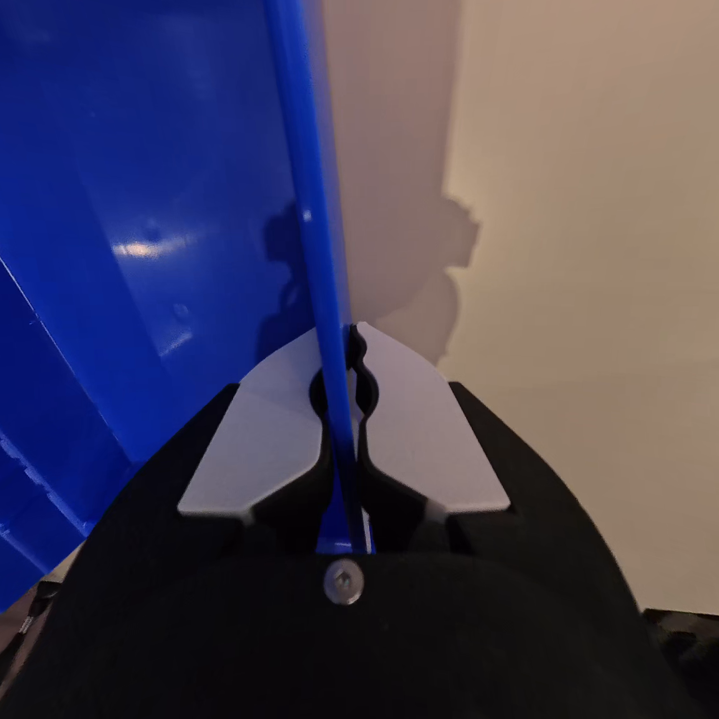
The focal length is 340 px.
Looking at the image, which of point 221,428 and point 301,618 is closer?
point 301,618

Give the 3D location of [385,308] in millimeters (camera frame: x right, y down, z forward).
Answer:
(13, -27, 173)

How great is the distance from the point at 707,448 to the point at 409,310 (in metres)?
0.20

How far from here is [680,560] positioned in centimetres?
27.1

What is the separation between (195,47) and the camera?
116 mm

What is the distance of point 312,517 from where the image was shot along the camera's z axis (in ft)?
0.26

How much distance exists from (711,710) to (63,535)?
2208mm

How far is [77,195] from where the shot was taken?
0.486 ft

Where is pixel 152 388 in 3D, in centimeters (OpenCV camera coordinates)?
(-13.2, 1.8, 21.1)

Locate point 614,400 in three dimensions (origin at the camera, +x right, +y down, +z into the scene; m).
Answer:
(0.141, 0.022, 0.193)

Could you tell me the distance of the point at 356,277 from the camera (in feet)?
0.54

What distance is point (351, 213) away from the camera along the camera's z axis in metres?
0.15

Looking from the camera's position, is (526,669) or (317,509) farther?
(317,509)

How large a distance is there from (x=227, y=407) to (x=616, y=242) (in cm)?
16.8

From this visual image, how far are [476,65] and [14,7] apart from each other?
0.549ft

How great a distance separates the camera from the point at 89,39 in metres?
0.12

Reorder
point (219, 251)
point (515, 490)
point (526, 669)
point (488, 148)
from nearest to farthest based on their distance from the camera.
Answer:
point (526, 669), point (515, 490), point (488, 148), point (219, 251)

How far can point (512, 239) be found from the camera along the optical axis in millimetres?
149

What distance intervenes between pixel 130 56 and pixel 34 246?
10.7 centimetres

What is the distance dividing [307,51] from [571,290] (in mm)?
154

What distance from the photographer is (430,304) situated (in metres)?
0.17

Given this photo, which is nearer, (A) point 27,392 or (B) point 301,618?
(B) point 301,618

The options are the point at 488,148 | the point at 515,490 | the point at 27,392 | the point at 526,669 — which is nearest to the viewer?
the point at 526,669
